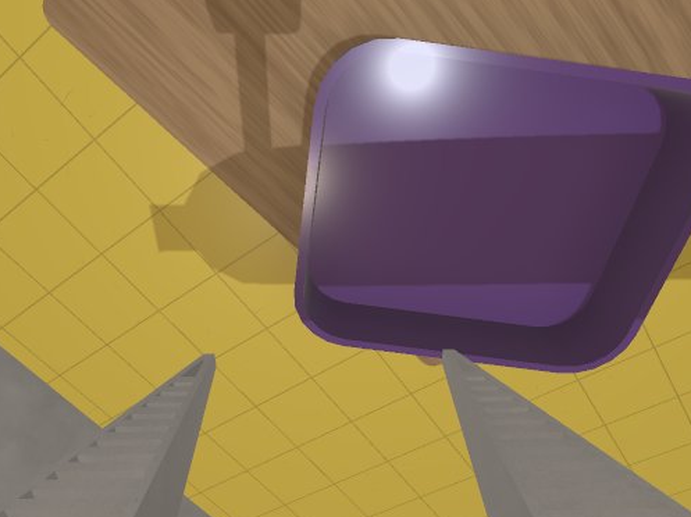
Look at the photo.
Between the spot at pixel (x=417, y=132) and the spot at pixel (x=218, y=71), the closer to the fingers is the spot at pixel (x=417, y=132).
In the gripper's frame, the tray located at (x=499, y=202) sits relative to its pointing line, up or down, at 0.024 m up.
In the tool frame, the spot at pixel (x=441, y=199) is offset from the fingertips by 0.069 m right, 0.025 m up and 0.112 m forward.
